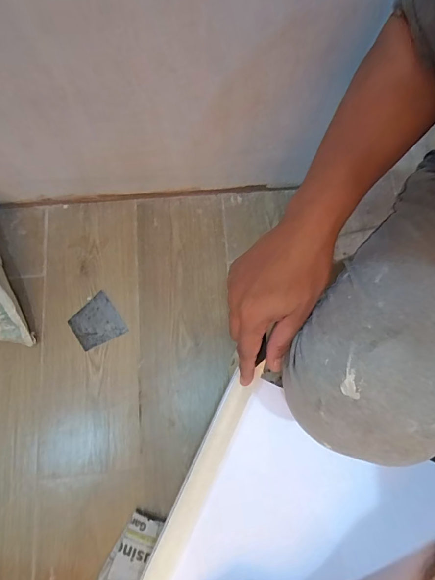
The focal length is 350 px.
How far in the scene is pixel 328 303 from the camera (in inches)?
12.22

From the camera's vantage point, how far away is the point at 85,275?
76.3cm

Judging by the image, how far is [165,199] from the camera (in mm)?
803

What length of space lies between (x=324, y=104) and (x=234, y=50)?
196 millimetres

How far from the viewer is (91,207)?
797mm

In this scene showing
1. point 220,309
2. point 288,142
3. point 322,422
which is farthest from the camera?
point 220,309

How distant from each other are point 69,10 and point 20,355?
609 millimetres

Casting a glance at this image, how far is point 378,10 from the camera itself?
41.4 cm

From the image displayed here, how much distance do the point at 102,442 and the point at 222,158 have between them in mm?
614

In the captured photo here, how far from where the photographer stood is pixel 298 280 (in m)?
0.300

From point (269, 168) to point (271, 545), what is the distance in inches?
25.08

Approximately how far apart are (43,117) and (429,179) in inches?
21.44

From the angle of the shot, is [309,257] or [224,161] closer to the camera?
[309,257]

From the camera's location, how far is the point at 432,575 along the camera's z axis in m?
0.339

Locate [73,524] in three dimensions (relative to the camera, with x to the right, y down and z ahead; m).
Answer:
(-0.277, 0.451, 0.665)

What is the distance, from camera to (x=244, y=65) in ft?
1.551

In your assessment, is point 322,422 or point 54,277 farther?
point 54,277

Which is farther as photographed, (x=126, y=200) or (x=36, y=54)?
(x=126, y=200)

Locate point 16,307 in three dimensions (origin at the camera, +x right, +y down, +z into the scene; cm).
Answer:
(-39.0, 3.5, 67.2)

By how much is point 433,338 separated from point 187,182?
23.98 inches

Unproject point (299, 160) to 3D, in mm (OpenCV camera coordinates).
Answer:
(169, -266, 712)

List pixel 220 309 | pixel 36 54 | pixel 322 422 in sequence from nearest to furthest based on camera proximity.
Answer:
pixel 322 422, pixel 36 54, pixel 220 309

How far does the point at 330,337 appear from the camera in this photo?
274 millimetres
